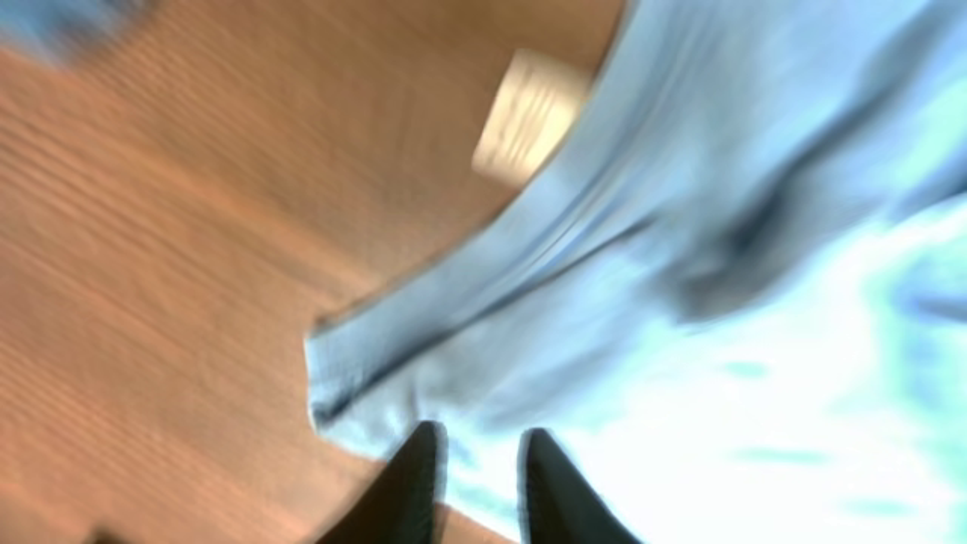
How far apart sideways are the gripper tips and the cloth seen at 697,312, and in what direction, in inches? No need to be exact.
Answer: My estimate is 3 inches to the right.
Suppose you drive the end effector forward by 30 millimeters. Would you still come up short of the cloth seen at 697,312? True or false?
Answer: true
